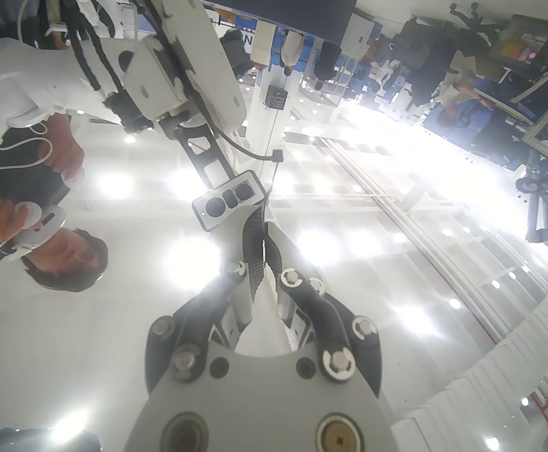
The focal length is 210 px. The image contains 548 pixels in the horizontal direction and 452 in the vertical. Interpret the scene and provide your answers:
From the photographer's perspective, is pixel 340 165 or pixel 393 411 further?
pixel 340 165

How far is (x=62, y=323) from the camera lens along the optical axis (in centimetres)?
243.3

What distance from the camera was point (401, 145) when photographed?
6.11 metres

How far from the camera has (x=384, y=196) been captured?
20.115 ft

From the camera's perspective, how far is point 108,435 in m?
1.84

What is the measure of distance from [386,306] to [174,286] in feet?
14.31

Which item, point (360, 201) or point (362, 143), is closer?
point (360, 201)

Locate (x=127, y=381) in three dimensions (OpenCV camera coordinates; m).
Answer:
(-1.755, 1.953, 2.435)

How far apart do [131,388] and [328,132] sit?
861.0cm

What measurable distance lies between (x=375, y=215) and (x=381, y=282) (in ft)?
6.62

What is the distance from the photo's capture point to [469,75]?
204.3 cm

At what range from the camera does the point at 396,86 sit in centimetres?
381.5

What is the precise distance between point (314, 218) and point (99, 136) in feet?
20.12

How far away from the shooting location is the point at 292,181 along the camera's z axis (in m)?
6.72

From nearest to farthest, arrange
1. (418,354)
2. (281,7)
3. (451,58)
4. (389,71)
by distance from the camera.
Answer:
1. (281,7)
2. (451,58)
3. (418,354)
4. (389,71)

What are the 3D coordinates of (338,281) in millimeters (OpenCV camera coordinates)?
(1601, 1211, 4508)

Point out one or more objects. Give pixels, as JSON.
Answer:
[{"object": "strap", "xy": [274, 176]}]

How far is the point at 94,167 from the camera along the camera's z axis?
4784 millimetres
